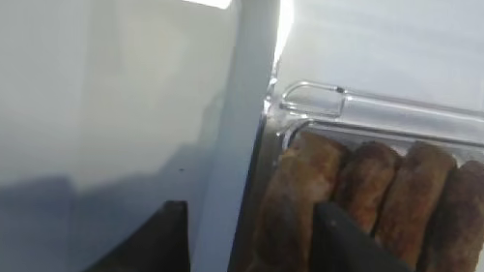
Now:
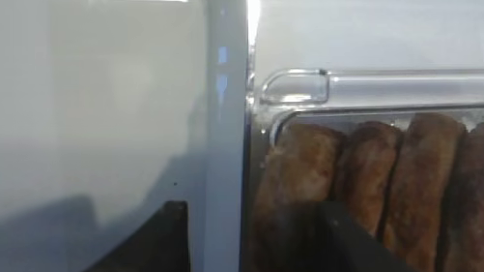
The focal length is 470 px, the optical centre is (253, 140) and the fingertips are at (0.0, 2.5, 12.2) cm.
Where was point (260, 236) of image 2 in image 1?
[265, 226]
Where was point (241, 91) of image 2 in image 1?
[260, 94]
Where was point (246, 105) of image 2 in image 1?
[263, 107]
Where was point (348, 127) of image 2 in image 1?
[351, 144]
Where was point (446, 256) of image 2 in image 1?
out of view
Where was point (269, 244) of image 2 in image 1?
[272, 234]
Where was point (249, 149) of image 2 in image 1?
[259, 149]
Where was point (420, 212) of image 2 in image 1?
[408, 230]
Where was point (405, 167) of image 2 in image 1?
[400, 188]
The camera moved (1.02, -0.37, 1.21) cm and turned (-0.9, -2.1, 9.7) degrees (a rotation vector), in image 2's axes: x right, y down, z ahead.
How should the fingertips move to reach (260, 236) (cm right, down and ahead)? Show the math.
Match in image 1: (265, 226)
Lens distortion: small
Without the rotation = (265, 226) rotated by (0.9, 2.1, -9.7) degrees = (296, 214)
Disparity in x = 296 - 260 = 36 px
Pixels from centre = 296 - 253 = 43 px
Depth = (focal length * move right - pixels from centre * move ahead) / disparity = (470 * 1.02 - 43 * 1.21) / 36 = (479.4 - 52.03) / 36 = 427.37 / 36 = 11.9 cm
Right of the camera = (x - centre x) * depth / focal length = (260 - 253) * 11.9 / 470 = 0.2 cm
Down from the camera = (y - centre y) * depth / focal length = (236 - 140) * 11.9 / 470 = 2.4 cm
Offset = (right, down, depth) - fingertips = (0.2, 2.4, 11.9) - (0.0, 2.5, 12.2) = (0.2, -0.1, -0.3) cm
If I closed now, would that point be between the fingertips? yes
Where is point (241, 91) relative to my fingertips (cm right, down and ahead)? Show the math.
Match in image 1: (260, 94)
Lens distortion: small
Without the rotation = (260, 94) rotated by (0.9, 2.1, -9.7) degrees = (269, 85)
Disparity in x = 269 - 241 = 28 px
Pixels from centre = 269 - 253 = 16 px
Depth = (focal length * move right - pixels from centre * move ahead) / disparity = (470 * 1.02 - 16 * 1.21) / 28 = (479.4 - 19.36) / 28 = 460.04 / 28 = 16.4 cm
Right of the camera = (x - centre x) * depth / focal length = (241 - 253) * 16.4 / 470 = -0.4 cm
Down from the camera = (y - centre y) * depth / focal length = (91 - 140) * 16.4 / 470 = -1.7 cm
Offset = (right, down, depth) - fingertips = (-0.4, -1.7, 16.4) - (0.0, 2.5, 12.2) = (-0.4, -4.2, 4.2) cm
If I closed now, would that point be between the fingertips? no
